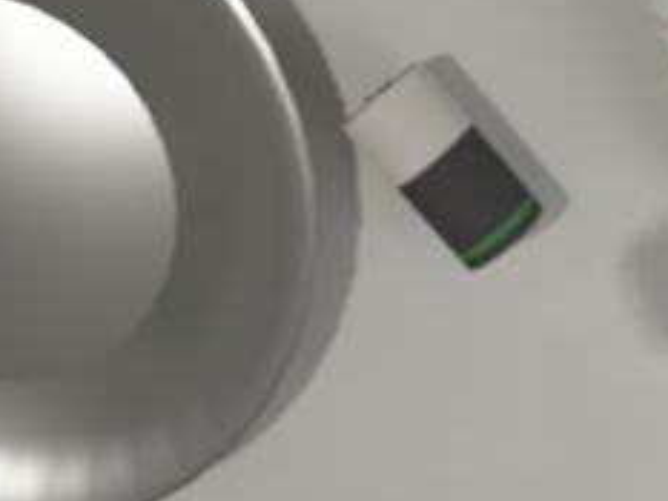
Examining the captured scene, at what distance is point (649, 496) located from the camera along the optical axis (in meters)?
0.291

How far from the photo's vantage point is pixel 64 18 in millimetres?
274

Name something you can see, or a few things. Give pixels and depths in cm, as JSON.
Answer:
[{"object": "battery", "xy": [445, 167], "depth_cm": 24.7}]

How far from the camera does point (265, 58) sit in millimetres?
254

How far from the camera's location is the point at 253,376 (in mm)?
282
